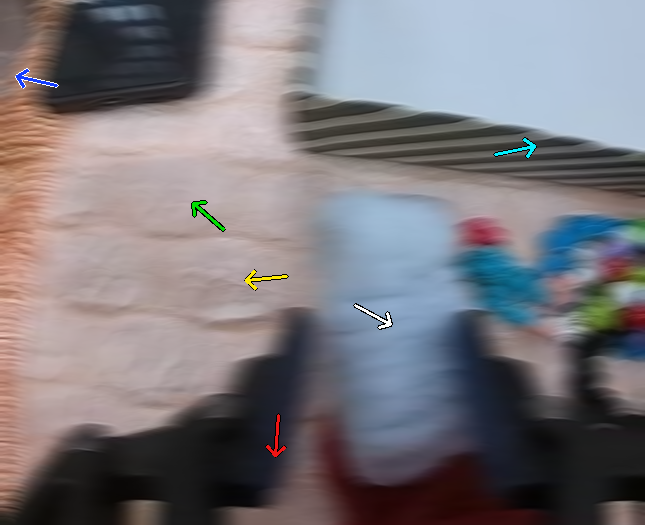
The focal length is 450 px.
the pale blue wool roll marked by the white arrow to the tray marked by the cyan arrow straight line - 72 millimeters
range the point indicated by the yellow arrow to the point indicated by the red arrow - 75 millimeters
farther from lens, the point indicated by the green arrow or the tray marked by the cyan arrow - the point indicated by the green arrow
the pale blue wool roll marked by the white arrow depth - 114 millimeters
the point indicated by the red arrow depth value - 81 millimeters
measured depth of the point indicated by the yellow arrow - 148 millimeters
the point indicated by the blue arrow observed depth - 166 millimeters
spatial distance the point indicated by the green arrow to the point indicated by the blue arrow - 121 millimeters
